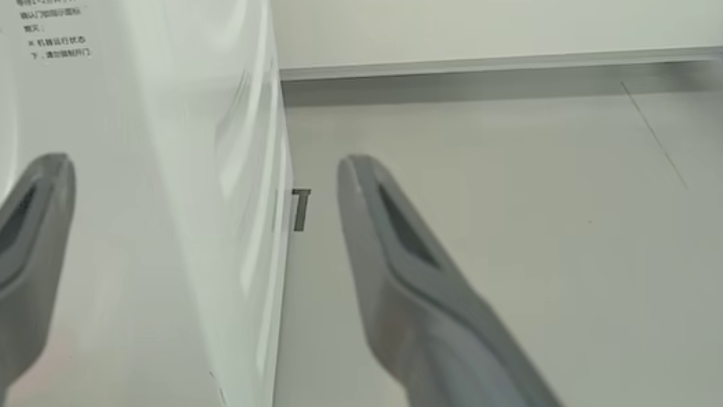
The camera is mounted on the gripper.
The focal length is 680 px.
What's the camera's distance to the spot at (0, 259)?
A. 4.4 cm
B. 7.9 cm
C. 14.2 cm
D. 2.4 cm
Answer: B.
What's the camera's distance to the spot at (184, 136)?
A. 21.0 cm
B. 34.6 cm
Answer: B.
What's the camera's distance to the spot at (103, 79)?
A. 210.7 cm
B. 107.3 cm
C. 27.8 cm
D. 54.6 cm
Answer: C.
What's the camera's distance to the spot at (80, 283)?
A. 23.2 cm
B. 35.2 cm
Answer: B.
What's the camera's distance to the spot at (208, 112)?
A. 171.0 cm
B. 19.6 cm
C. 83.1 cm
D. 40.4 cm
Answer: D.
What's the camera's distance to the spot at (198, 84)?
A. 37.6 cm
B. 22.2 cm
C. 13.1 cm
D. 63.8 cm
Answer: A.
